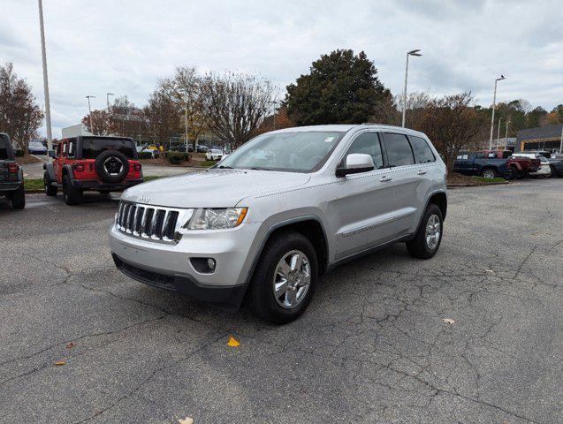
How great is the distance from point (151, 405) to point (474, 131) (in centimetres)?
2226

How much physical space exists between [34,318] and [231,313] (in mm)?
1719

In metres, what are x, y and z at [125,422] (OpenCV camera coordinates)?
(-0.87, 1.18, 2.29)

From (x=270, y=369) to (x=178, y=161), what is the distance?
30.3 metres

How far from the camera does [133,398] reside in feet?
8.22

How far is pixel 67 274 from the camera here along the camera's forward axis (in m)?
4.82

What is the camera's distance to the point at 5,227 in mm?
7500

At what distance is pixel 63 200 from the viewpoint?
11.1 m

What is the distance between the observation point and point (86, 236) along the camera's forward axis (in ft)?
22.6

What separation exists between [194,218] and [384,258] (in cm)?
338

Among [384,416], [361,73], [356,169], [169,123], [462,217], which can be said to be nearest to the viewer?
[384,416]

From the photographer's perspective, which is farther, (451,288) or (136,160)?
(136,160)

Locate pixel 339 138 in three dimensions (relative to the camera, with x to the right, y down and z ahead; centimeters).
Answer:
(60, -76, 421)

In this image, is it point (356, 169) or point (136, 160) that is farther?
point (136, 160)

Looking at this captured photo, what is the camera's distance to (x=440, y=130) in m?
20.9

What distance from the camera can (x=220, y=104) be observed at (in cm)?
2297

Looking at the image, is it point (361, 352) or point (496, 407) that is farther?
point (361, 352)

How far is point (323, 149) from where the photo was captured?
4121 mm

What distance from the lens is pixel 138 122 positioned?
43688mm

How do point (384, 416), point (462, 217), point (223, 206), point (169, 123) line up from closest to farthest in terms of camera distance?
1. point (384, 416)
2. point (223, 206)
3. point (462, 217)
4. point (169, 123)

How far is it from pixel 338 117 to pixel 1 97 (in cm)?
2836

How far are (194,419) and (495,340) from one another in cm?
243

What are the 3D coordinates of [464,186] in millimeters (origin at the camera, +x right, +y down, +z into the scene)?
(8499, -1170, 19031)
